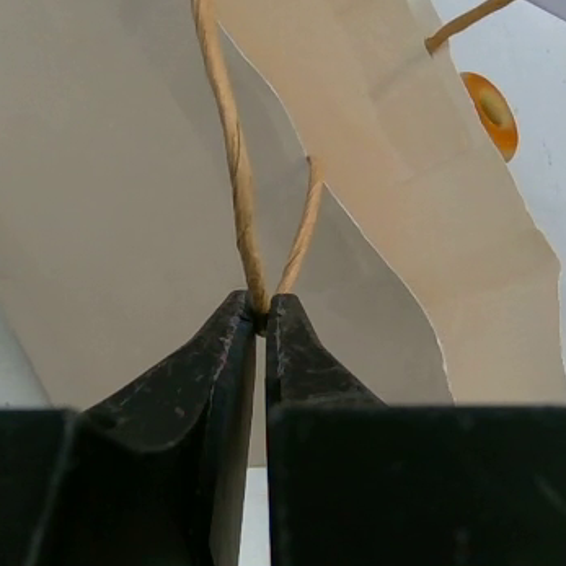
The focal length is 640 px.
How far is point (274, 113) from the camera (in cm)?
17.3
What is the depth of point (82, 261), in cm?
29.7
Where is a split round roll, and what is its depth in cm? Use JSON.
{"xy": [491, 106], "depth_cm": 59.7}
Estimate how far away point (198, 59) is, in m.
0.185
